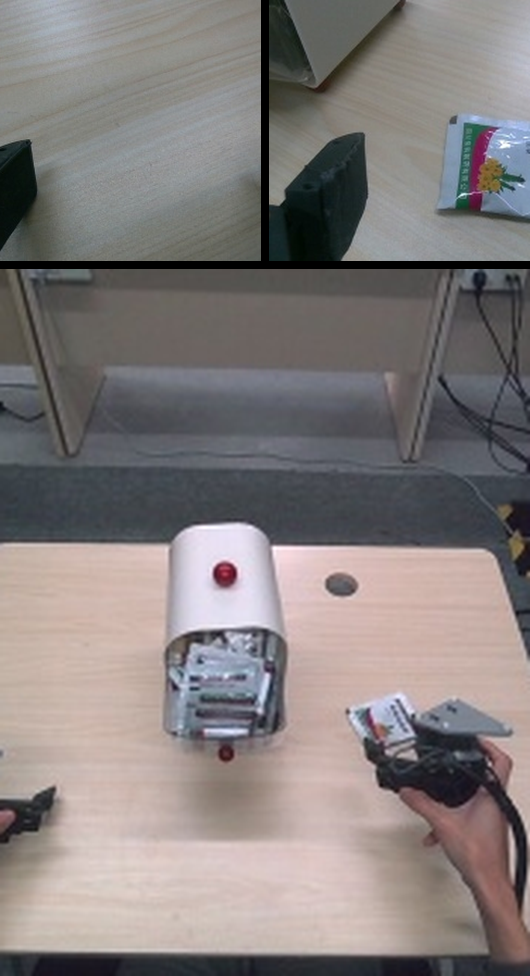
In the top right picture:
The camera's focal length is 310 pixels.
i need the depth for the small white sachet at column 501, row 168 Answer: 16.6 cm
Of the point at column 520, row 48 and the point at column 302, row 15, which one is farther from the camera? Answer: the point at column 520, row 48
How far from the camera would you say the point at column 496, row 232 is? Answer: 15.2 cm
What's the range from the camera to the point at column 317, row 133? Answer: 20.7 cm
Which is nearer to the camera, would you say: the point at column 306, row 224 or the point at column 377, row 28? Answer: the point at column 306, row 224
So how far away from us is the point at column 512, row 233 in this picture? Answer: 15.1 cm
